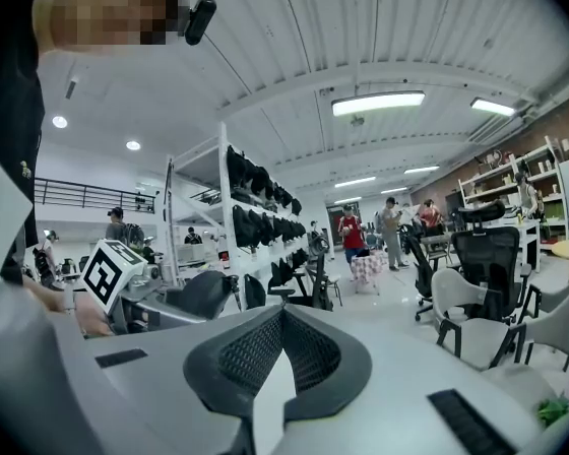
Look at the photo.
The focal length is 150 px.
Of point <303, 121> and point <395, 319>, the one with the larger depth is point <303, 121>.
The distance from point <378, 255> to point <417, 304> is 0.9 m.
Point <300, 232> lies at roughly 2.3 m from the camera.
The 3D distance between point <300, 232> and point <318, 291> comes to 1.1 m.
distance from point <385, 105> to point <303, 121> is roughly 1.2 m
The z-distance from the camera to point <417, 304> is 1.5 m.
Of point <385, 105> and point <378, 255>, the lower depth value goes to point <385, 105>.
